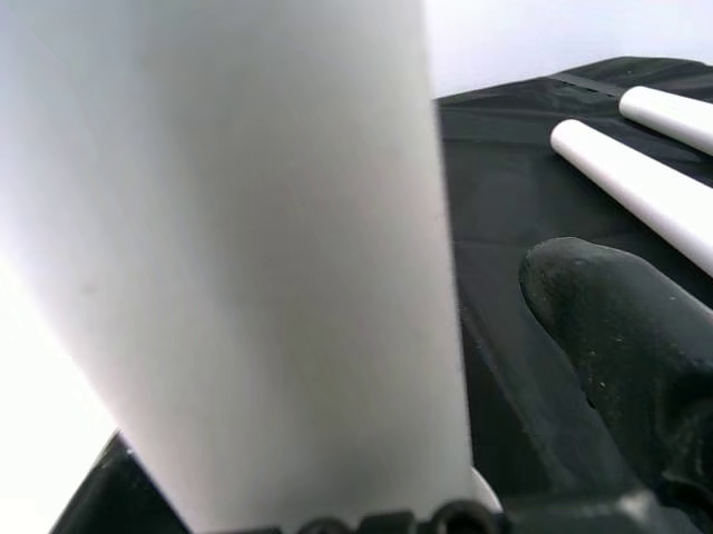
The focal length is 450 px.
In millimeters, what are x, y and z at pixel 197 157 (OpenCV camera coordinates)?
(-17, -11, 48)

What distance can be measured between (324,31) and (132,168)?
26 mm

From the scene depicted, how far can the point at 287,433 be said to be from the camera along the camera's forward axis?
0.223 ft

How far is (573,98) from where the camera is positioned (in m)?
0.533

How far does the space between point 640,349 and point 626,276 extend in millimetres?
14

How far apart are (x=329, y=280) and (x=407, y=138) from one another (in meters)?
0.021

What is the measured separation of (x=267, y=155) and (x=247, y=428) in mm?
41

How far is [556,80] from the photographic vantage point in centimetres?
52.5

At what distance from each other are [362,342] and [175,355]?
26 millimetres

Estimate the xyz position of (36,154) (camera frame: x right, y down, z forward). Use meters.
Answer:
(-0.035, -0.012, 0.049)

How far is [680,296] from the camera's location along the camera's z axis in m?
0.069

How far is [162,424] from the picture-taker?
6.8 centimetres

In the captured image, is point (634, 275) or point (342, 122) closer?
point (342, 122)

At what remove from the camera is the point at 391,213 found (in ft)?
0.198

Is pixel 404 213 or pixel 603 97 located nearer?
pixel 404 213

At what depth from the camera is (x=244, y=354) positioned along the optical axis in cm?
6.2

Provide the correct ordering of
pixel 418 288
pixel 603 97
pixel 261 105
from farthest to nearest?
pixel 603 97 → pixel 418 288 → pixel 261 105

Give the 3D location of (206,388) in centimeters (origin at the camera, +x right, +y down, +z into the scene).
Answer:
(-2.1, 1.8, 6.4)

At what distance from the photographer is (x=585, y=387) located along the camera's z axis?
0.073 meters

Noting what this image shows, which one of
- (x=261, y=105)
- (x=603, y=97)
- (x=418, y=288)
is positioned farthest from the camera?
(x=603, y=97)

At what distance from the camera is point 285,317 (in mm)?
61

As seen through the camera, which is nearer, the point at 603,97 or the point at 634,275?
the point at 634,275

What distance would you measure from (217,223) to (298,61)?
20 millimetres
